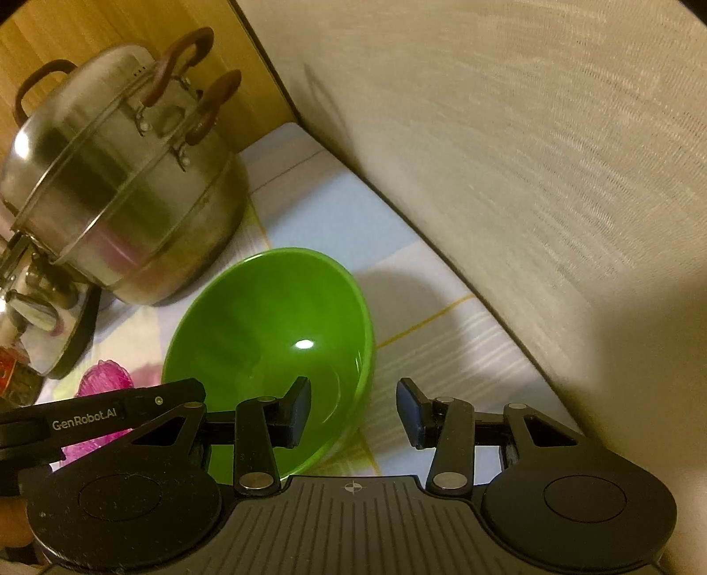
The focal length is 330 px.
Given the point at (292, 61) and the point at (74, 358), return the one farther from the camera. the point at (74, 358)
Is the point at (215, 281) or is the point at (187, 287) the farther one from the camera? the point at (187, 287)
What's the z-distance of the point at (299, 28) from the camera? 21.8 centimetres
